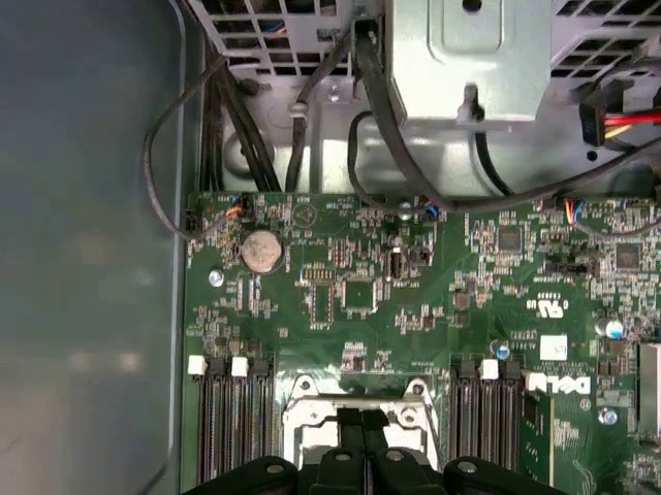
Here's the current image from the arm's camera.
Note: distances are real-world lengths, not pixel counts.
<question>Give me the direct distance from the point at column 318, row 113 to the point at column 508, row 155. Tell me briefly.</question>
<answer>Roughly 0.104m.</answer>
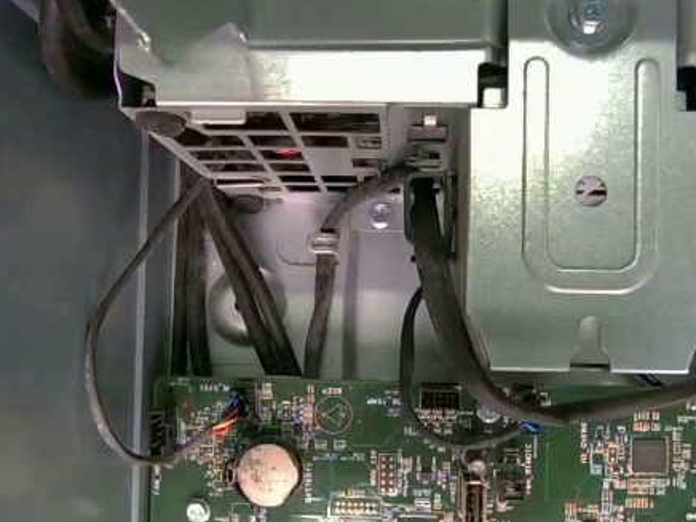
<question>Give me the direct distance from the point at column 508, row 174 to the point at column 51, row 396. Tell me briefly.</question>
<answer>Roughly 0.120m.</answer>
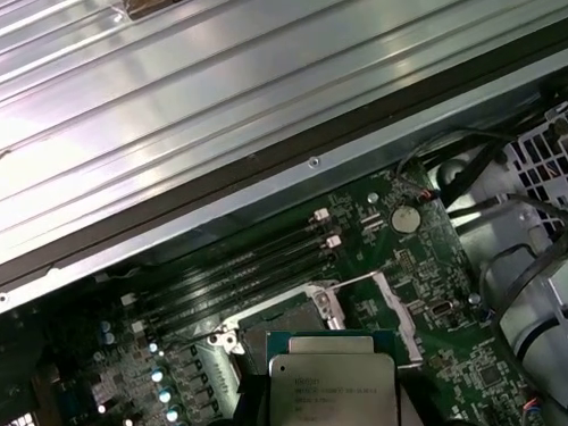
<question>Give me the direct distance from the point at column 9, row 339 to the point at column 410, row 14. Tell me briefly.</question>
<answer>Roughly 0.366m.</answer>
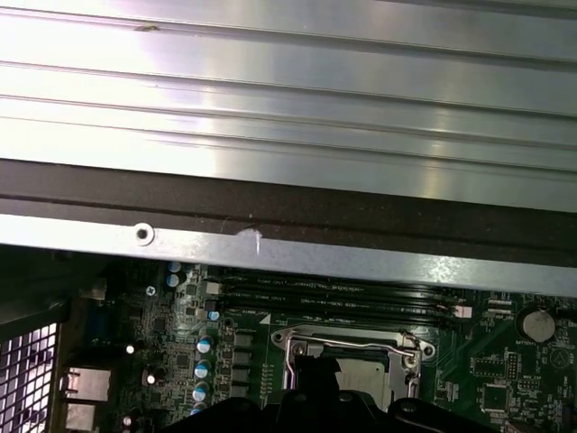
<question>Give me the direct distance from the point at column 379, row 325 to the point at column 549, row 348. Tell me briefly.</question>
<answer>Roughly 0.111m.</answer>
